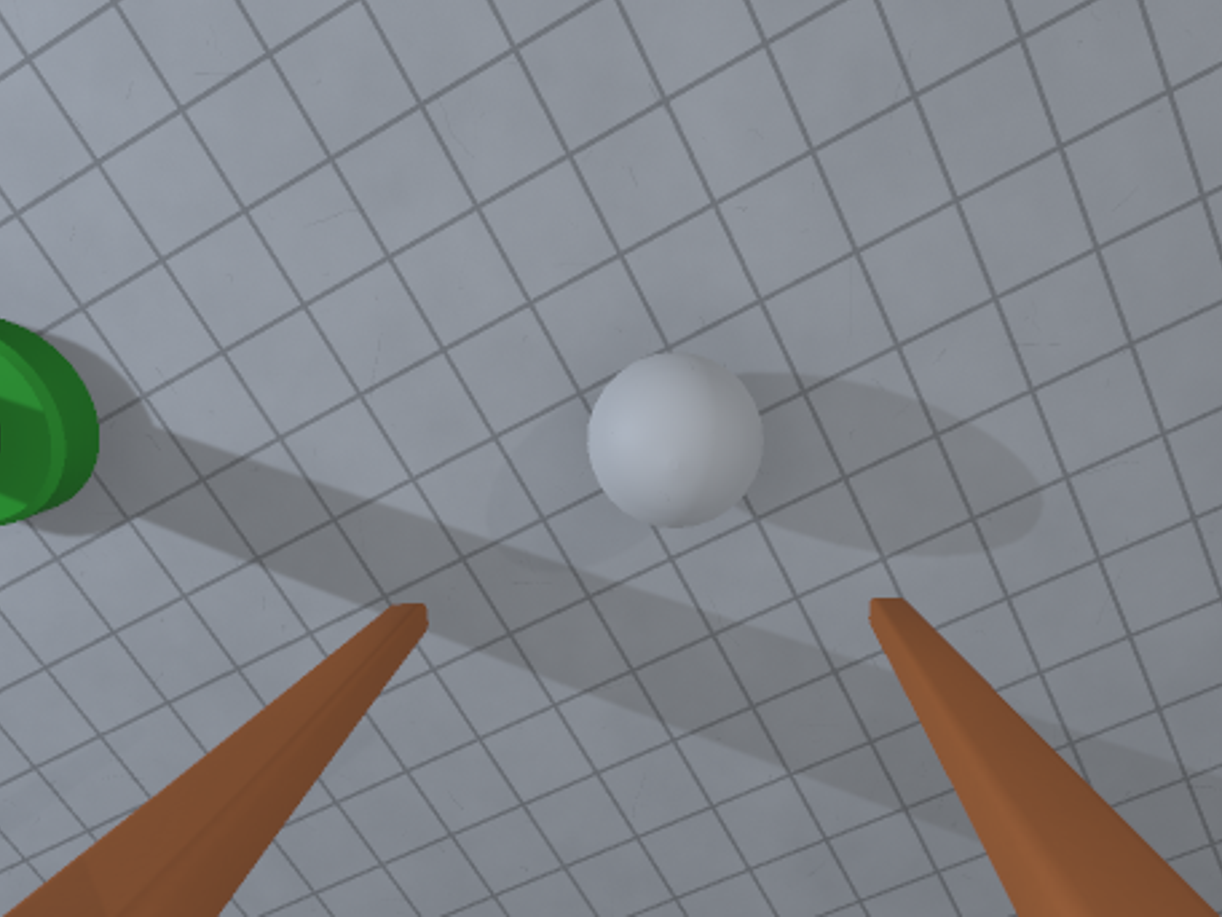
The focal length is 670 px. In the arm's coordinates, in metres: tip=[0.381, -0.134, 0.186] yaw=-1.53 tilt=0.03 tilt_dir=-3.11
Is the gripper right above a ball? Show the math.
Ball: at (676, 441)
Spot straight below the gripper: (664, 468)
Offset right in the picture: about 0.004 m
Offset up in the picture: about 0.009 m
Picture right, in the arm's axes = (cos(yaw), sin(yaw)) = (cos(-1.53), sin(-1.53)) = (0.041, -0.999)
Picture up, in the arm's axes = (-sin(yaw), cos(yaw)) = (0.999, 0.041)
Move = offset right * picture right + offset up * picture up = 0.004 * (0.041, -0.999) + 0.009 * (0.999, 0.041) = (0.009, -0.004) m
New position = tip + move = (0.381, -0.134) + (0.009, -0.004) = (0.390, -0.138) m
Length of the move = sqrt(0.009^2 + (-0.004)^2) = 0.010 m
Lined up (within 0.02 m)? 0.010 < 0.02, so yes
